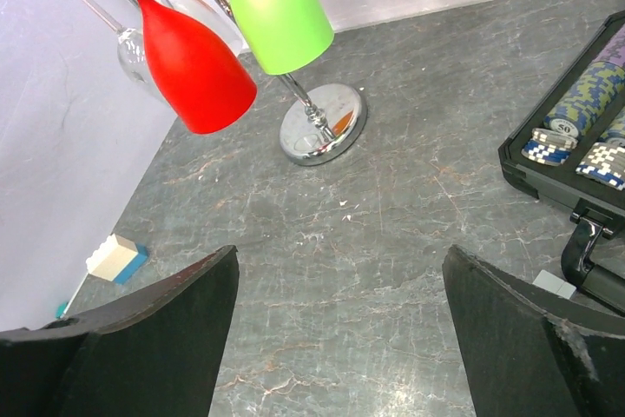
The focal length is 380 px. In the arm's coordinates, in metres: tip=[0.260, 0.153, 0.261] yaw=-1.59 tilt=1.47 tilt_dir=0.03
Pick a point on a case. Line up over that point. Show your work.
Case: at (610, 212)
Where the gripper would land: (466, 362)
Error right in the image ~ 0.138 m
Error up in the image ~ 0.092 m
Image right, in the arm's axes = (cos(yaw), sin(yaw)) = (cos(-1.59), sin(-1.59)) = (-0.019, -1.000)
Image up, in the arm's axes = (-sin(yaw), cos(yaw)) = (1.000, -0.019)
Move = error right * image right + error up * image up = 0.138 * (-0.019, -1.000) + 0.092 * (1.000, -0.019) = (0.089, -0.140) m
Goal = tip + move = (0.260, 0.153) + (0.089, -0.140) = (0.349, 0.013) m
Length of the move = sqrt(0.089**2 + (-0.140)**2) = 0.166 m
Already lined up (within 0.02 m)? 0.166 >= 0.02, so no
